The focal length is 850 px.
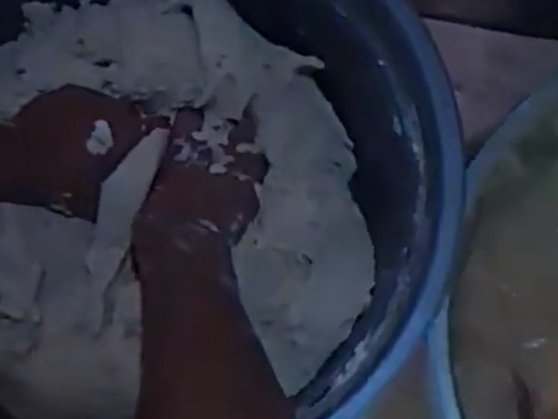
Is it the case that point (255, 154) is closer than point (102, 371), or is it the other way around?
point (102, 371)

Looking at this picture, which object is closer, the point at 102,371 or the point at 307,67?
the point at 102,371

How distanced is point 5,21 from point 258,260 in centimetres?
28.4

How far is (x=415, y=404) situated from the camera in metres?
0.647

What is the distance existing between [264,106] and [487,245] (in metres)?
0.198

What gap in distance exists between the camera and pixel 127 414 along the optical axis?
1.875 ft

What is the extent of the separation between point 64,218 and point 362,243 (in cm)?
21.8

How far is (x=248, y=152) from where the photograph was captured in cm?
63.3

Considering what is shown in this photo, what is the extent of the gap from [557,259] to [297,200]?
20.2 cm

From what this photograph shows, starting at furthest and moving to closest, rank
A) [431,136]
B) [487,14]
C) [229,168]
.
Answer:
[487,14] → [229,168] → [431,136]

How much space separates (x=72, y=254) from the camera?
24.05 inches

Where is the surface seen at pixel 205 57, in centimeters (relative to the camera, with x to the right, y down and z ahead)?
(-5.4, -11.1, 61.8)

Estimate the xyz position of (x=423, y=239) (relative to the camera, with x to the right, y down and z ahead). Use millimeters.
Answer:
(90, 19, 533)

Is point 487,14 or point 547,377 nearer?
point 547,377

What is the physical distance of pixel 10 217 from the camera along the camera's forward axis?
1.918 ft

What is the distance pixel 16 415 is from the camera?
59.1 centimetres

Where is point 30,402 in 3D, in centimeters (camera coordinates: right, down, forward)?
(-17.4, 13.5, 58.9)

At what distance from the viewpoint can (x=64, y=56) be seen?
0.633 m

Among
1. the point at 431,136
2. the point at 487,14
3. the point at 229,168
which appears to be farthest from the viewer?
the point at 487,14

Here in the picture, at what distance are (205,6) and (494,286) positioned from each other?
0.994 ft

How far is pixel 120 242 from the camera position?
0.622 metres

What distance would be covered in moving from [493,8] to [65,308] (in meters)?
0.433

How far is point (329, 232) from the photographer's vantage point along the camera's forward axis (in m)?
0.607
